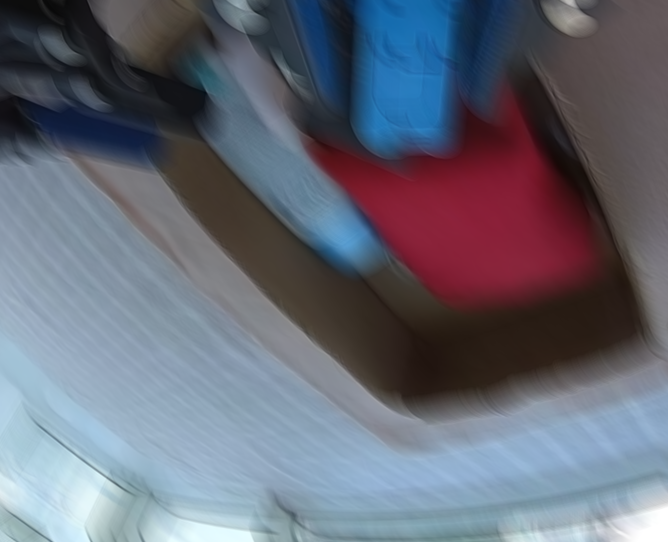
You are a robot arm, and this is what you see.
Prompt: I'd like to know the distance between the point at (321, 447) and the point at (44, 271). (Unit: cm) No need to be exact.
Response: 42

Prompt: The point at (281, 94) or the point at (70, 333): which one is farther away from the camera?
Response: point at (70, 333)

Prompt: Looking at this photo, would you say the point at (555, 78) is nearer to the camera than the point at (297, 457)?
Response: yes

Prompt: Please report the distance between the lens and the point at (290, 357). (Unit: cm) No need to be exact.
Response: 42

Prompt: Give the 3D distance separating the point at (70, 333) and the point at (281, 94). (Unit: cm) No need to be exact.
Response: 58

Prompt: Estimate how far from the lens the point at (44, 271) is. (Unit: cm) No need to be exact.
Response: 51

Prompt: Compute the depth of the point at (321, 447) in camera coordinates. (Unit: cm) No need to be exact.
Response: 57

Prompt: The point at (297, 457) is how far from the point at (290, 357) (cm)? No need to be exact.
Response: 27

